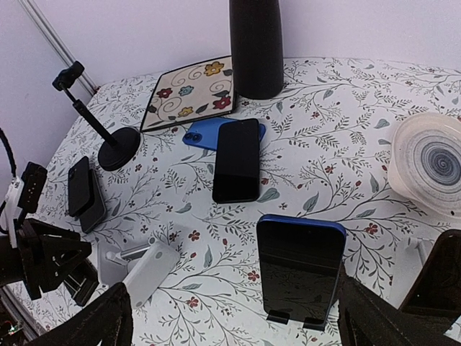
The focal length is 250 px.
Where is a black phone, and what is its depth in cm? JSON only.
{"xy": [235, 182], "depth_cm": 36.2}
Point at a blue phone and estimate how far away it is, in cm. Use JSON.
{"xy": [301, 250], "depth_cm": 18.2}
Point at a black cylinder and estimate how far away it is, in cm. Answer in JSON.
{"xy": [256, 45], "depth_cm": 35.3}
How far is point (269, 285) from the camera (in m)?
0.217
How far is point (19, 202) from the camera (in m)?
0.192
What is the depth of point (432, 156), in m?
0.280
